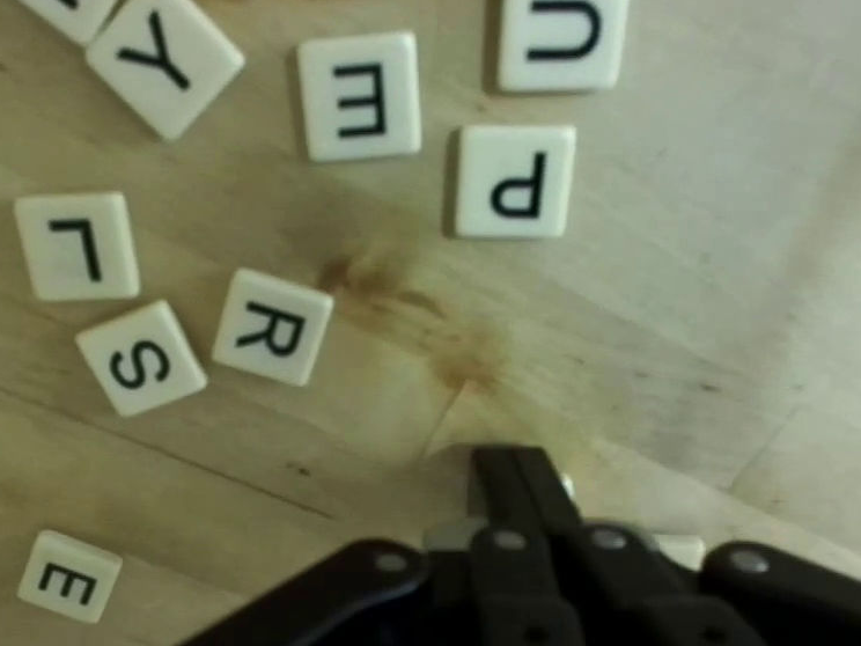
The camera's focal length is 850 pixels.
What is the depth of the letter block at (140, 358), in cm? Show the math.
True size ~ 1.8 cm
Edges: (120, 317), (163, 404)
Size in the image = sqrt((163 - 120)**2 + (404 - 317)**2) = 97 px
Distance = focal length * true size / size in the image = 850 * 1.8 / 97 = 15.8 cm
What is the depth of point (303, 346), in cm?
15.7
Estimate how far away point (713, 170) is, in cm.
14.5
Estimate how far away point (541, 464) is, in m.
0.157
